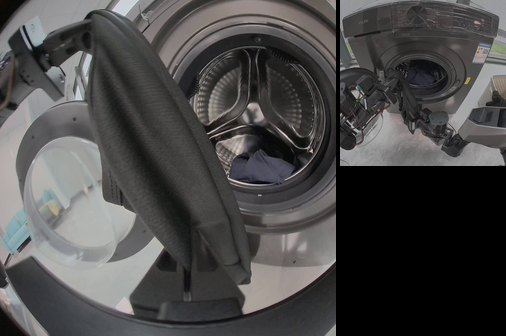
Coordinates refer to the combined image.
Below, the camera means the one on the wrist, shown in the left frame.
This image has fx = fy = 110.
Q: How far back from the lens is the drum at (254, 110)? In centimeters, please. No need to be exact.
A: 29 cm
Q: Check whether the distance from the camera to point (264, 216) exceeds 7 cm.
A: yes
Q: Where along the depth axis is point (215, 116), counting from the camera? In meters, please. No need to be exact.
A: 0.42 m
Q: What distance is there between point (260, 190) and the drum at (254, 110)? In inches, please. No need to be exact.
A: 11 in
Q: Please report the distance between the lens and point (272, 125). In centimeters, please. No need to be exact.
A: 28 cm
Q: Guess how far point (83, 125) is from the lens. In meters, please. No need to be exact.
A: 0.20 m
